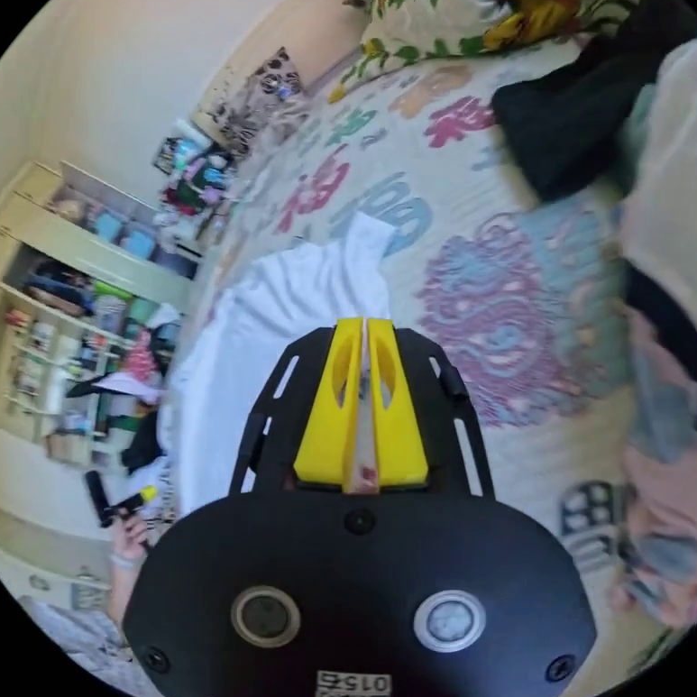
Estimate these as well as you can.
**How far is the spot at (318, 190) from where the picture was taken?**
about 42.6 cm

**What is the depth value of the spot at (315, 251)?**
about 34.5 cm

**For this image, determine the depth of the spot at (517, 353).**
about 15.1 cm

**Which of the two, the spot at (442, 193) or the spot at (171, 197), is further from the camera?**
the spot at (171, 197)

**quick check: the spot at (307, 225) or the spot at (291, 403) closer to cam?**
the spot at (291, 403)

